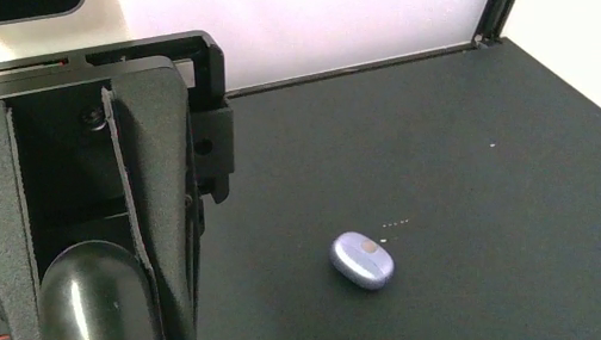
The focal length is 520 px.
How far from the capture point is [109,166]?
148 mm

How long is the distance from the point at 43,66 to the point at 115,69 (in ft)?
0.08

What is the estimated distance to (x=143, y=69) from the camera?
0.14 meters

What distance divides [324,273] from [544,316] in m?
0.20

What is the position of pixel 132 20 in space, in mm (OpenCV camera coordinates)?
(-218, -195, 644)

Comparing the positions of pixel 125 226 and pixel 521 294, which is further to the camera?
pixel 521 294

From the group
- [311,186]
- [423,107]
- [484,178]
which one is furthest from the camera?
[423,107]

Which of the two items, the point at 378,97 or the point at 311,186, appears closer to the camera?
the point at 311,186

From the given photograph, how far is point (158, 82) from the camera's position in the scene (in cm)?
13.5

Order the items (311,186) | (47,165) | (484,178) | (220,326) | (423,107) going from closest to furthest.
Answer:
(47,165), (220,326), (311,186), (484,178), (423,107)

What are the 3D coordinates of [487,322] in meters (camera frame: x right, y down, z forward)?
(0.169, 0.141, 0.518)

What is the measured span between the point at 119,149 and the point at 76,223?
4.5 centimetres

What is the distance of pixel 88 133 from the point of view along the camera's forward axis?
0.14 m

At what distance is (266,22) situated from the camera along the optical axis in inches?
29.16

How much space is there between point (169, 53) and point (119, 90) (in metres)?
0.03

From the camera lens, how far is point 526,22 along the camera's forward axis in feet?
2.89

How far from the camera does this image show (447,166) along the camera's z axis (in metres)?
0.66

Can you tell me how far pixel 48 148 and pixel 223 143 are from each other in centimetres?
5.7

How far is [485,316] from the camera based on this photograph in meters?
0.52

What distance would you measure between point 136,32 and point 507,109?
51.4 cm

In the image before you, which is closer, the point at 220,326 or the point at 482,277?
the point at 220,326

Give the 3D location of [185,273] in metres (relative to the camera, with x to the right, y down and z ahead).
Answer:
(-0.027, 0.024, 0.119)

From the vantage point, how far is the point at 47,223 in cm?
14.9
